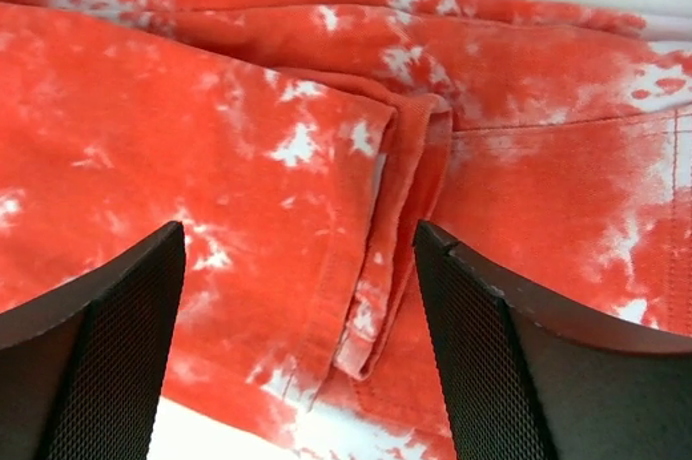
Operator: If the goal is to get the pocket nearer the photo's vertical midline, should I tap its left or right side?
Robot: Right.
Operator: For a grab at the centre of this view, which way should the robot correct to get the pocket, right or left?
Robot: Right.
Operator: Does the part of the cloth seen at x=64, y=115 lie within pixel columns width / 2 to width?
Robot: No.
